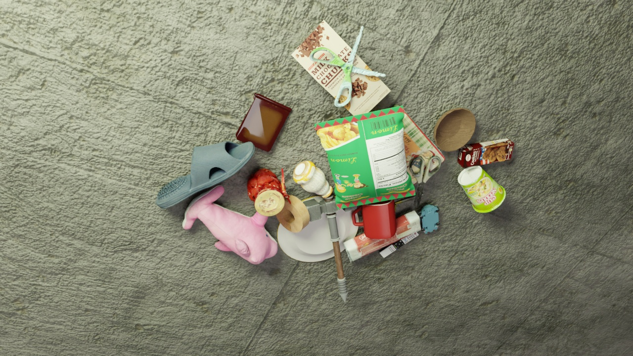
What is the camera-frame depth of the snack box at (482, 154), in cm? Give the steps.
Edges: (457, 157), (513, 148)
True size parallel to the image plane ~ 15.2 cm
Size in pixels = sqrt((513 - 457)**2 + (157 - 148)**2) = 57 px
Focal length ~ 450 px
Depth = focal length * true size / size in pixels = 450 * 15.2 / 57 = 120.0 cm
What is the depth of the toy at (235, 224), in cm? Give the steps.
Edges: (191, 201), (277, 252)
True size parallel to the image plane ~ 24.3 cm
Size in pixels = sqrt((277 - 191)**2 + (252 - 201)**2) = 100 px
Depth = focal length * true size / size in pixels = 450 * 24.3 / 100 = 109.3 cm
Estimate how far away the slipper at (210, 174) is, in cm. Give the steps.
Edges: (157, 194), (254, 147)
True size parallel to the image plane ~ 23.8 cm
Size in pixels = sqrt((254 - 157)**2 + (194 - 147)**2) = 108 px
Depth = focal length * true size / size in pixels = 450 * 23.8 / 108 = 99.2 cm
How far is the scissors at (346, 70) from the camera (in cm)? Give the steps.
Edges: (318, 47), (346, 105)
True size parallel to the image plane ~ 13.2 cm
Size in pixels = sqrt((346 - 318)**2 + (105 - 47)**2) = 64 px
Depth = focal length * true size / size in pixels = 450 * 13.2 / 64 = 92.8 cm
